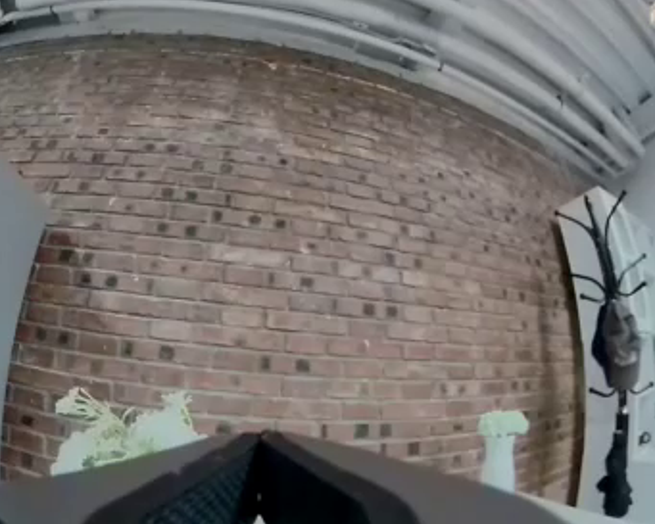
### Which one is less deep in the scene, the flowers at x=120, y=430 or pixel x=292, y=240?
The flowers at x=120, y=430, I think.

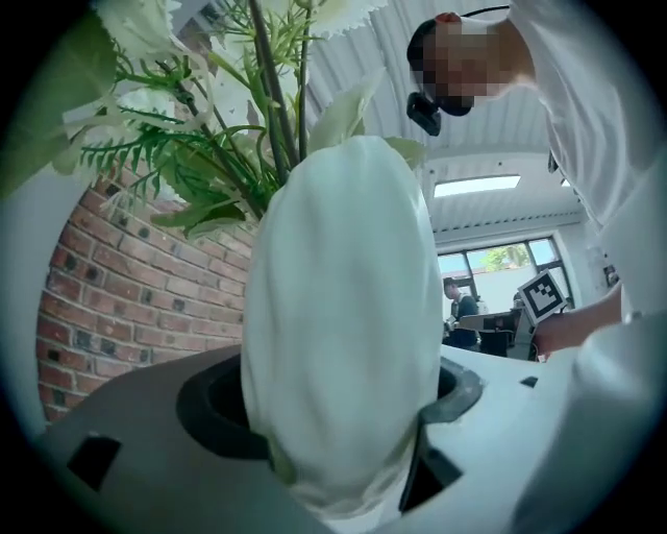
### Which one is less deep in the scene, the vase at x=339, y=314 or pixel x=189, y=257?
The vase at x=339, y=314, I think.

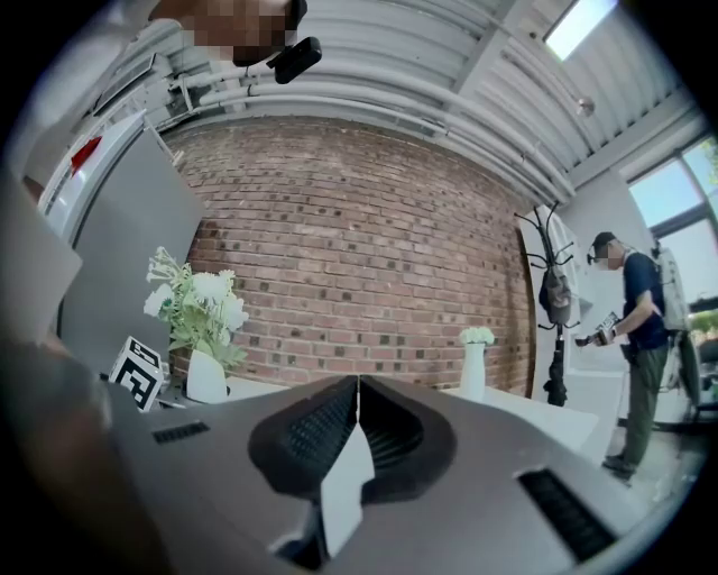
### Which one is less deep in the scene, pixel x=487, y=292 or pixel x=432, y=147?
Pixel x=487, y=292, I think.

